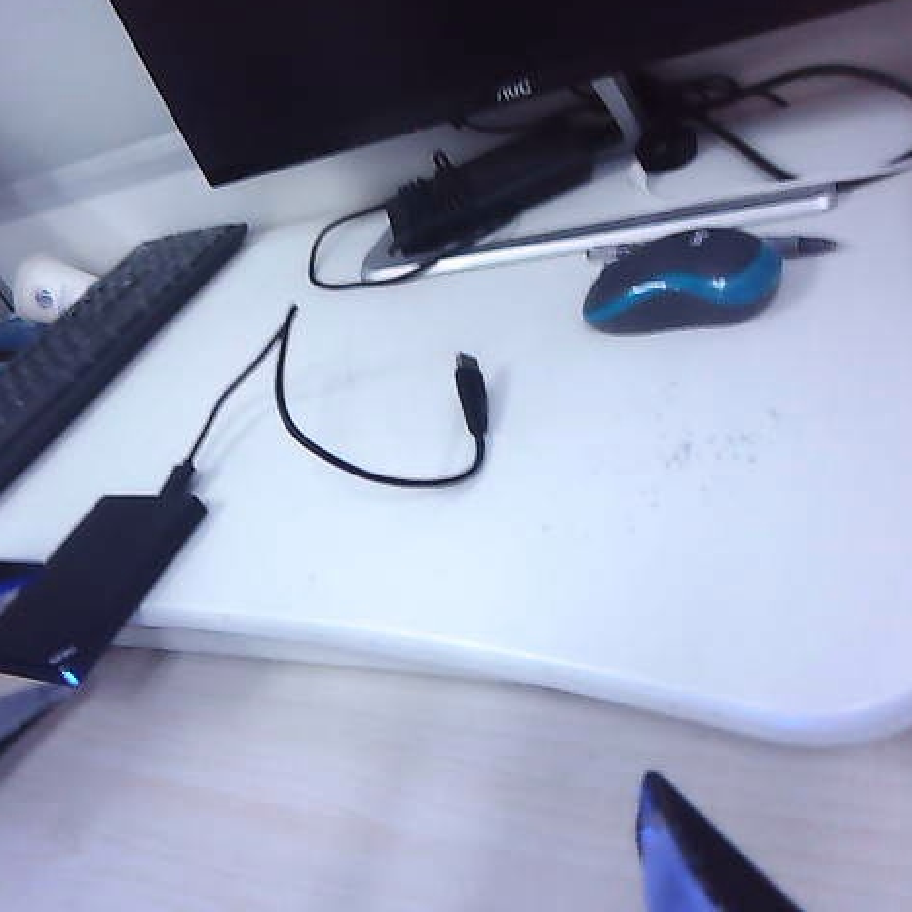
To get the blue-black mouse to the horizontal middle of the wrist-camera image, which way does it need to be moved sideways?
Answer:
left
quick one: does the blue-black mouse move right or left to get to the monitor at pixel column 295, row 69?
Answer:
left
Is the blue-black mouse narrow enough to fit between fingers that open to 1in?
Answer:
No.
To head to the monitor, should the blue-black mouse move down or up in the image?
Answer:
up
